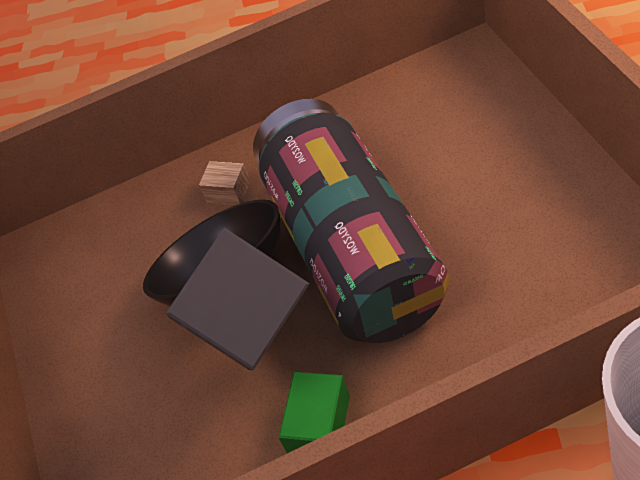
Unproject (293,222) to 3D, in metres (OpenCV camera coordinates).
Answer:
(-0.015, -0.010, 0.501)

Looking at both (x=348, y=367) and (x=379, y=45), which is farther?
(x=379, y=45)

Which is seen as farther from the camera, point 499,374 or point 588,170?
point 588,170

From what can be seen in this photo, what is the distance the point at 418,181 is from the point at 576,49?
123 millimetres

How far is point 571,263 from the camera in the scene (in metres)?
0.503

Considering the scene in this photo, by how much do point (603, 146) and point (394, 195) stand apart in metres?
0.147

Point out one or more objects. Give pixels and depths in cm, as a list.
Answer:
- block (237,299): 42.7 cm

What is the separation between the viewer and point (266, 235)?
0.492 metres

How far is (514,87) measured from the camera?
59.6cm

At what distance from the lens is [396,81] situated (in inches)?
24.52

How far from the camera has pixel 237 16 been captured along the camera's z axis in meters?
0.710

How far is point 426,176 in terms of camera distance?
22.20 inches

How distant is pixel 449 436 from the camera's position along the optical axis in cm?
41.4

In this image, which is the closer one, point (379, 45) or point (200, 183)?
point (200, 183)

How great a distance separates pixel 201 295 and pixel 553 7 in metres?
0.277

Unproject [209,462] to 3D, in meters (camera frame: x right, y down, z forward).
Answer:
(-0.059, 0.118, 0.472)

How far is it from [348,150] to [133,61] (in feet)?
0.884

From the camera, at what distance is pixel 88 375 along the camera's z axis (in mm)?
522
